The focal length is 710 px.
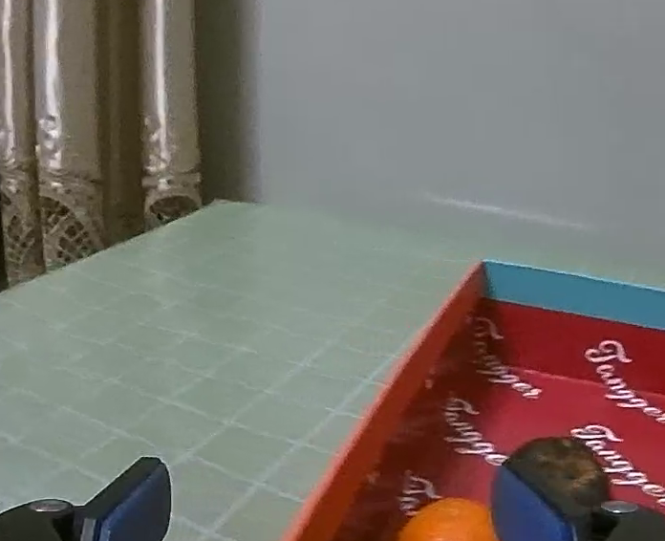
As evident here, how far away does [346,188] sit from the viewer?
69.9 centimetres

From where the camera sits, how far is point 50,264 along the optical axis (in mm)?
679

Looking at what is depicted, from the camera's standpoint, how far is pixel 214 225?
24.28 inches

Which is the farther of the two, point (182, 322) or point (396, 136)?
point (396, 136)

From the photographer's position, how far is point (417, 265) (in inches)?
20.75

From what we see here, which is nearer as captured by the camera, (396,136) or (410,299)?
(410,299)

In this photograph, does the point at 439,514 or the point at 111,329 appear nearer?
the point at 439,514

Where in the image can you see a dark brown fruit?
(564, 467)

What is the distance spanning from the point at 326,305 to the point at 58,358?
0.168 meters

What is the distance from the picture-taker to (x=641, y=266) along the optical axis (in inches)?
22.17

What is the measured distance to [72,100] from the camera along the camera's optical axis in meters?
0.645

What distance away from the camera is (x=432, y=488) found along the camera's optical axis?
27.1 cm

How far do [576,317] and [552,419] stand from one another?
0.058 m

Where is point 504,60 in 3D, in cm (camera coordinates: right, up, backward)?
(14.8, 18.2, -59.0)

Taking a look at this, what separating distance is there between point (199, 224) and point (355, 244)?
14.4 centimetres

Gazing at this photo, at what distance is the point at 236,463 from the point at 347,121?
1.490 feet

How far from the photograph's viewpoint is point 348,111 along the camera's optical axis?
677 mm

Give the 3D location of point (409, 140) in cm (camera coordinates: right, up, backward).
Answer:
(7.1, 12.1, -65.3)
